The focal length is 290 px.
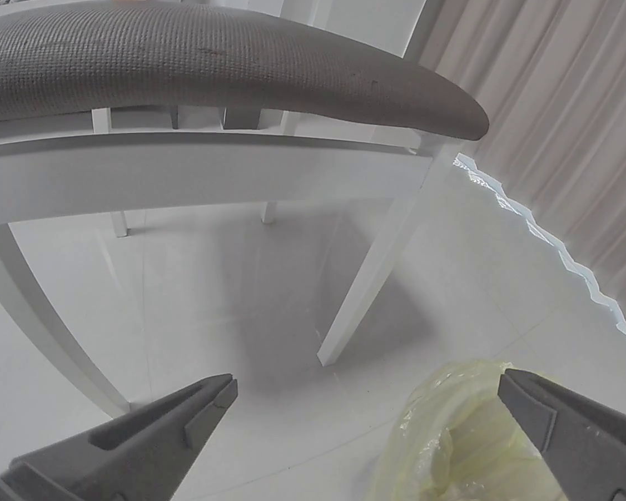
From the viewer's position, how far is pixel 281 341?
1.632ft

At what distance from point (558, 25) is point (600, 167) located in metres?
0.697

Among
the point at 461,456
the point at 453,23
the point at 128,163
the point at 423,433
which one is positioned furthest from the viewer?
the point at 453,23

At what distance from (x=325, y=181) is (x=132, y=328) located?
43.8 centimetres

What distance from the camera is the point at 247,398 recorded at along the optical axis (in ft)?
1.361

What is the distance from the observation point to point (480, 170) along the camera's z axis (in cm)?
135.0

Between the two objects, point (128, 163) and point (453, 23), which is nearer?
point (128, 163)

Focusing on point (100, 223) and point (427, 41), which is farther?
point (427, 41)

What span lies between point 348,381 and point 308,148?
417 millimetres

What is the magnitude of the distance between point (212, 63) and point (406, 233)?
0.234 meters

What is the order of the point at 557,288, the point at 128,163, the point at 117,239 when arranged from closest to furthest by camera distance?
1. the point at 128,163
2. the point at 117,239
3. the point at 557,288

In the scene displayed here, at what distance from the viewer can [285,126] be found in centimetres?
54.8

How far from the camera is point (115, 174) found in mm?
134

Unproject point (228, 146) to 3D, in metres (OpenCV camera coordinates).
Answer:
(-0.047, -0.056, 0.151)

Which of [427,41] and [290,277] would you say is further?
[427,41]

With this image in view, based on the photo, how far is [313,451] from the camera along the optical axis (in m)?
0.376

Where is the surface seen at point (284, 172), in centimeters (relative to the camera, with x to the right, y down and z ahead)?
(-1.8, -4.8, 17.7)

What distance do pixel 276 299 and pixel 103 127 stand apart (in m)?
0.433

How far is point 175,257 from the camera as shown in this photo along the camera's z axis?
1.866 feet

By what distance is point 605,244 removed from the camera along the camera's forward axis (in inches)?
32.68

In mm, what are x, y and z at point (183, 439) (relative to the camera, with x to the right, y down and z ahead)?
(-38, 53, 71)

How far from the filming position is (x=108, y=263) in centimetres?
51.4

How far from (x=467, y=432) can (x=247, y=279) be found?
1.493ft
